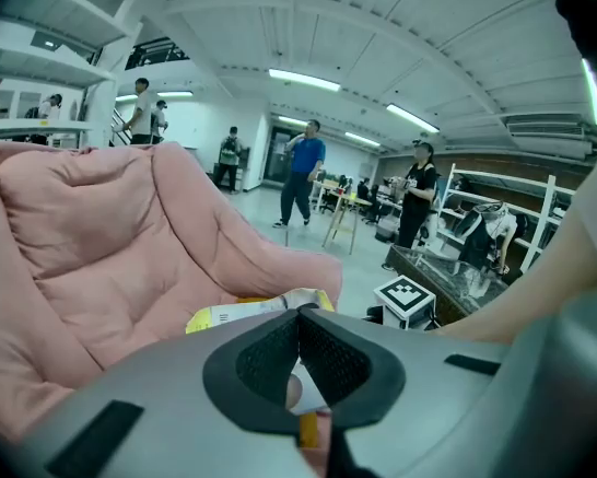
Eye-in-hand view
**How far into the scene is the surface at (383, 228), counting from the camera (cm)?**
323

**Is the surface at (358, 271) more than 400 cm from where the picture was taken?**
Nope

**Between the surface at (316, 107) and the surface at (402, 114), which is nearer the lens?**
surface at (402, 114)

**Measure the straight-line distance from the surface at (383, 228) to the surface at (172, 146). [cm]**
356

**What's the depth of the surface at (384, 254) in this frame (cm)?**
256

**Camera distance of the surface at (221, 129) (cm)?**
385

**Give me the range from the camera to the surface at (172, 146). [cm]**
40

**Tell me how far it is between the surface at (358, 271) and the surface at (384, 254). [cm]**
103

